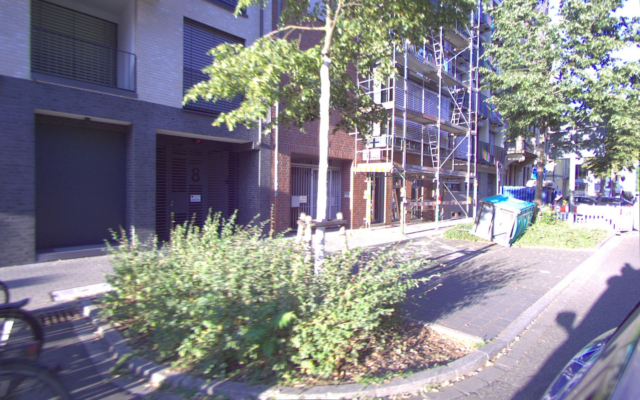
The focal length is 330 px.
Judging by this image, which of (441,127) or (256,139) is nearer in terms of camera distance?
(256,139)

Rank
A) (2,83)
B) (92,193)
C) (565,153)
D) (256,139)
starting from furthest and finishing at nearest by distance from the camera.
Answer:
(565,153)
(256,139)
(92,193)
(2,83)

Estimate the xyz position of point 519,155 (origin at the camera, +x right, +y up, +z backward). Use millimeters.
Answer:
(15123, 2910, -24514)

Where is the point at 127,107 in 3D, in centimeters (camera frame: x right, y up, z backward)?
(-422, 191, -742)

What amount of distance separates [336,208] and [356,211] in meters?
0.86

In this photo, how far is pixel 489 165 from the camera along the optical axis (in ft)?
71.8

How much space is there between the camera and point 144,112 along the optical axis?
768 cm

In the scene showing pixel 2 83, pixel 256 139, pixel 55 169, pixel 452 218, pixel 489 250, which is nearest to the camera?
pixel 2 83

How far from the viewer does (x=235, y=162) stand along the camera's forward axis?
1079cm

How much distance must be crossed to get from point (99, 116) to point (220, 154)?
3692 millimetres

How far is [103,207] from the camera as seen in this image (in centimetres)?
769

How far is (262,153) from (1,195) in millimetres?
5796

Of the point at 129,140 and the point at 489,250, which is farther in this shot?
the point at 489,250

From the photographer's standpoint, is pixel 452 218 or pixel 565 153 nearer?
pixel 565 153

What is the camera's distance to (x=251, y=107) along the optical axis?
3711 mm

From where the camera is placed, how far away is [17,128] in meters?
6.16

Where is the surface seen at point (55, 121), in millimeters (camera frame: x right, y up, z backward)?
(-5491, 1517, -6988)

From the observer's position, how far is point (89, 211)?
7495 mm

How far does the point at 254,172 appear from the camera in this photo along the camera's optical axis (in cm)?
1018

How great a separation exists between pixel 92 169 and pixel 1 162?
1.62 meters

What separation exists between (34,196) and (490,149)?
869 inches

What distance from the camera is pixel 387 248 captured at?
344 inches

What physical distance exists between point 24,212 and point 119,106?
272 centimetres
